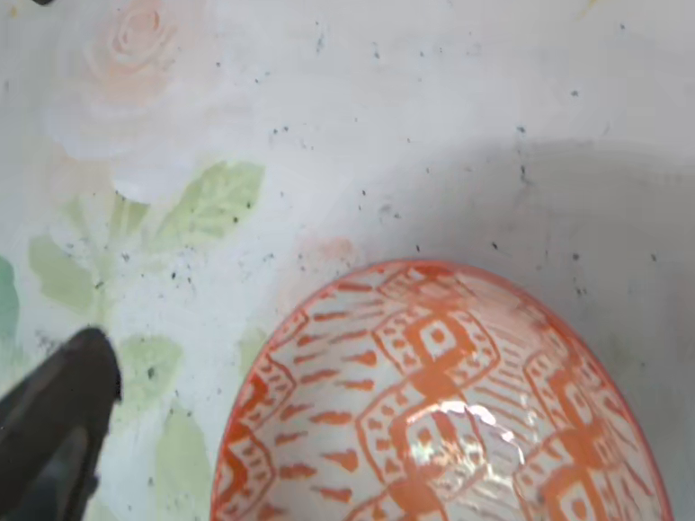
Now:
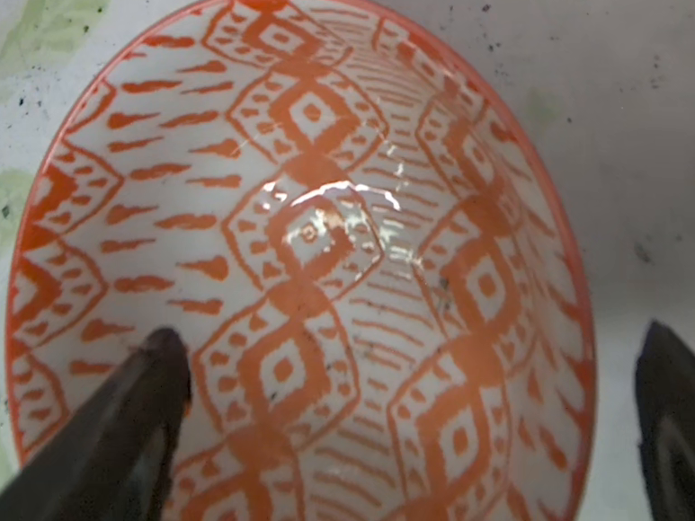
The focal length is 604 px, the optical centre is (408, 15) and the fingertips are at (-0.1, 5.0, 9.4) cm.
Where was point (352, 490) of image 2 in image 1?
out of view
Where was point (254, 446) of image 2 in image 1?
out of view
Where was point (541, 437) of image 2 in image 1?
out of view
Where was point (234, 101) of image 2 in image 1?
[380, 322]
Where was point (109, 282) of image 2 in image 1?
[276, 469]
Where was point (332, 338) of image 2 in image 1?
out of view
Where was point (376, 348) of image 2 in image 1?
out of view
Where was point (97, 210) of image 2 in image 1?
[277, 409]
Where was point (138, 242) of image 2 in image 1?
[297, 434]
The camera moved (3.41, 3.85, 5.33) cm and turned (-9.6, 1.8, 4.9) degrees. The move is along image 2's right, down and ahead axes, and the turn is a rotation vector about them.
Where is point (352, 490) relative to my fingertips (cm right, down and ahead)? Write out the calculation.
In image 1: out of view, so can't triangulate
Depth by eye ≈ 13.0 cm
Right of the camera ≈ -1.2 cm
Down from the camera ≈ 9.5 cm
Offset = (right, down, depth) − fingertips = (-1.2, 9.5, 13.0) − (-0.1, 5.0, 9.4) = (-1.1, 4.5, 3.6) cm
Is that point where the fingertips would close? no
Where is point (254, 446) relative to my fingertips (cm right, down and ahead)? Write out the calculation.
In image 1: out of view, so can't triangulate
Depth by eye ≈ 13.6 cm
Right of the camera ≈ -3.5 cm
Down from the camera ≈ 9.1 cm
Offset = (right, down, depth) − fingertips = (-3.5, 9.1, 13.6) − (-0.1, 5.0, 9.4) = (-3.4, 4.1, 4.2) cm
Is that point where the fingertips would close? no
